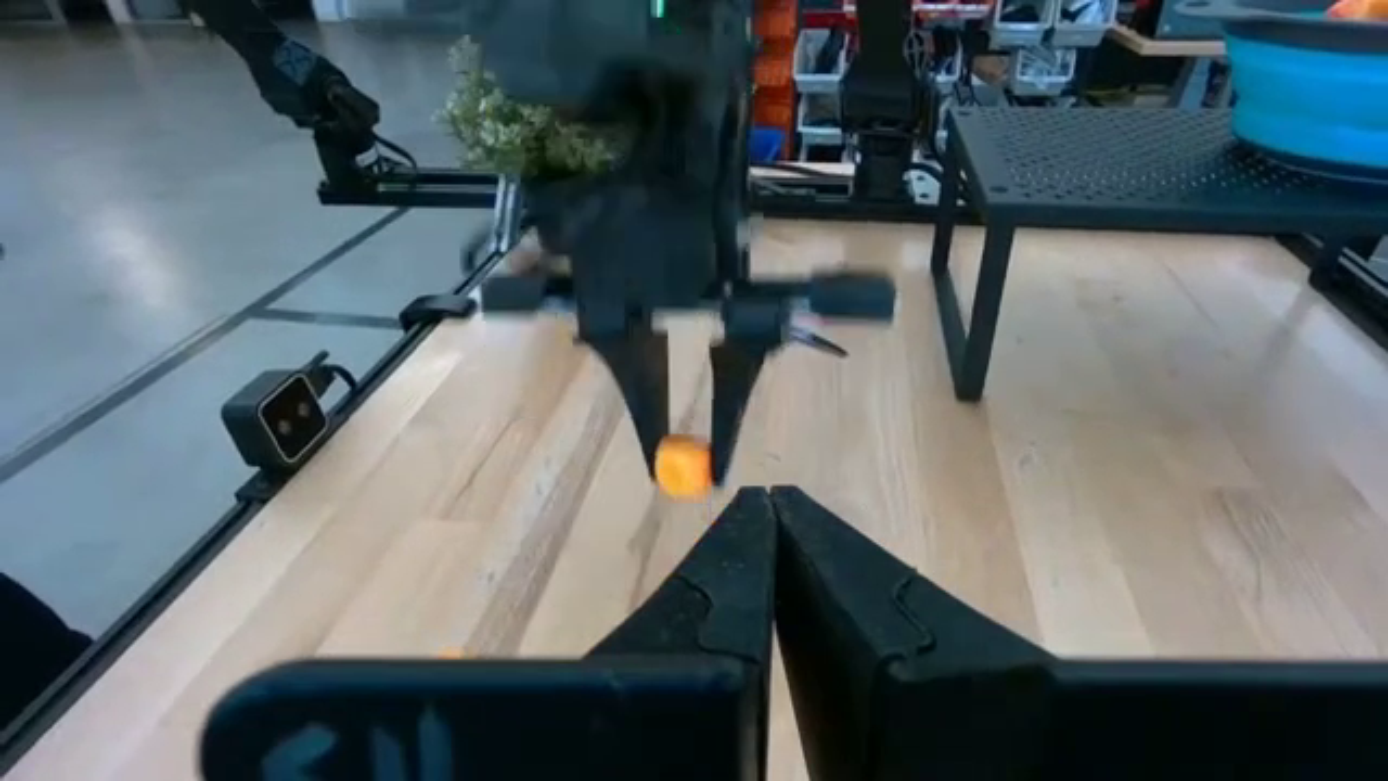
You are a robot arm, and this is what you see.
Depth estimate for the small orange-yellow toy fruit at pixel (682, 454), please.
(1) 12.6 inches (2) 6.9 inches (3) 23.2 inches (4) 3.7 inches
1
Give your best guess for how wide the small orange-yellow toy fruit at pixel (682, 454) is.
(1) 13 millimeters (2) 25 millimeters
2
